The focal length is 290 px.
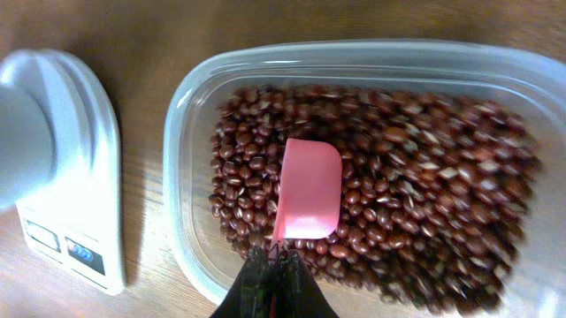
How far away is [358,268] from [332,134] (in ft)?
0.205

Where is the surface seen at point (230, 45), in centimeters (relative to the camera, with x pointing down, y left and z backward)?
(-7.9, 3.5, -20.0)

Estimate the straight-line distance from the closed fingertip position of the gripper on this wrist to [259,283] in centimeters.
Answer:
2.7

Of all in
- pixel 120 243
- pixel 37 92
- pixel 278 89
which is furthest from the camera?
pixel 120 243

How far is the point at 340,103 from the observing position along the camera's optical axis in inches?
4.89

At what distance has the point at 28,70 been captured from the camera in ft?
0.789

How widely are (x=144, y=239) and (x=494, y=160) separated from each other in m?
0.271

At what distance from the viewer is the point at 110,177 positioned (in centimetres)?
25.0

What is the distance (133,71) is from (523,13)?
263mm

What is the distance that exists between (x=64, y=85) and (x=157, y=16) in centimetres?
9.3

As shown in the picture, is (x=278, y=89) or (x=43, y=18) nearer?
(x=278, y=89)

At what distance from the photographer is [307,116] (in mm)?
129

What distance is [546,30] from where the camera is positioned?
12.8 cm

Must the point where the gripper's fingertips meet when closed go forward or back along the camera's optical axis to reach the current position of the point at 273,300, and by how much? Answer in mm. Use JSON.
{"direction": "back", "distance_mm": 31}

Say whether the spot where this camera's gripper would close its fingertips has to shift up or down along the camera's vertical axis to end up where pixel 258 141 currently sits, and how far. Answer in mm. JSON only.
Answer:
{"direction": "up", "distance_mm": 43}

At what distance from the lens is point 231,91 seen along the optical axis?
0.134 m

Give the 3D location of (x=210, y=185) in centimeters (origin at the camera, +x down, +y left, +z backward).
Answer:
(1.4, 3.7, -15.2)

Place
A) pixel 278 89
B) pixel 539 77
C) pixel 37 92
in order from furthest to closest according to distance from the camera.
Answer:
pixel 37 92 → pixel 278 89 → pixel 539 77

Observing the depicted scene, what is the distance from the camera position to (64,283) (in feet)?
1.118

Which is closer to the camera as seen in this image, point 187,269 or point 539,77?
point 539,77

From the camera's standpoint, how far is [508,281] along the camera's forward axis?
0.349 feet

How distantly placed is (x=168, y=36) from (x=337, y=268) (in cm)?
20.7

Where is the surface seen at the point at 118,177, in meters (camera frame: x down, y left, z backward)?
(0.017, 0.146, -0.257)

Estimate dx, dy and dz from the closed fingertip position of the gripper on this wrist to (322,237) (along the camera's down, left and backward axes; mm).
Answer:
(-1, -18, -28)

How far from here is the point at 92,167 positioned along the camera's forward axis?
242 millimetres

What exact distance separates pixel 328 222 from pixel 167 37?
0.194m

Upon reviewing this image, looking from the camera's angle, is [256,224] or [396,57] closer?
[396,57]
